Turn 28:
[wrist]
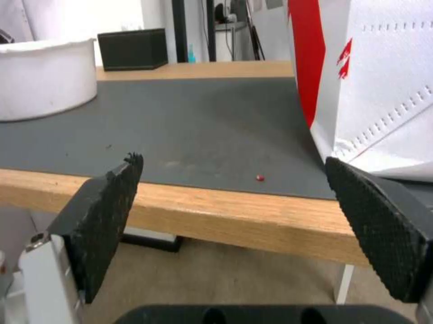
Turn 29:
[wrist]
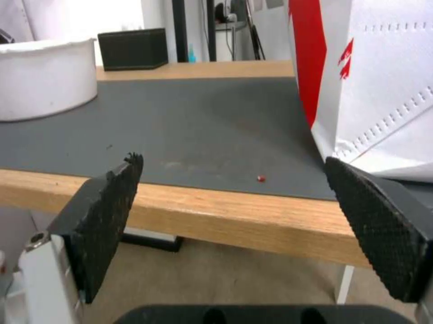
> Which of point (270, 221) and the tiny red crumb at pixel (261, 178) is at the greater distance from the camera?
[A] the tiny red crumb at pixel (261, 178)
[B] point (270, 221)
A
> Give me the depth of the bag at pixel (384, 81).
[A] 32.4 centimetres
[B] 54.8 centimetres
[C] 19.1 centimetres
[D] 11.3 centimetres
C
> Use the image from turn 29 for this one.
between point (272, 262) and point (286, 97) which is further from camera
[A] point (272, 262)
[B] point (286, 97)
A
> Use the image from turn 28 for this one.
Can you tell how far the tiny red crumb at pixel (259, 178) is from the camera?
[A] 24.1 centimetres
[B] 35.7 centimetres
A
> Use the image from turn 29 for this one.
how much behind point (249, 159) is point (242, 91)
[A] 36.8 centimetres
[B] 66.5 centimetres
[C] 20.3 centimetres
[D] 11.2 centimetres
C
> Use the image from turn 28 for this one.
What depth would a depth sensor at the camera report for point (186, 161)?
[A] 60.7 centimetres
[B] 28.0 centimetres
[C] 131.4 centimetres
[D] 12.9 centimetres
B
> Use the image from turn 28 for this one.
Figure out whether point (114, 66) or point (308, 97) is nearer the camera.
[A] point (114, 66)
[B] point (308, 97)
B
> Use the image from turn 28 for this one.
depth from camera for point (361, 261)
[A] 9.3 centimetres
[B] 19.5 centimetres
B
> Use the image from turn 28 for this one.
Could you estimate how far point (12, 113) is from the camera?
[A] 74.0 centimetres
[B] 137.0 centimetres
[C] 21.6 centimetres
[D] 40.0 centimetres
D
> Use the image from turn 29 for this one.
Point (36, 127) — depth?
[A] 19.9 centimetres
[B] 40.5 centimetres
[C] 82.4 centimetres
B
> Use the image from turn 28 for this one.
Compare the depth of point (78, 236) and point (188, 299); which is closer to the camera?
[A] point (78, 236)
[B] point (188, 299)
A
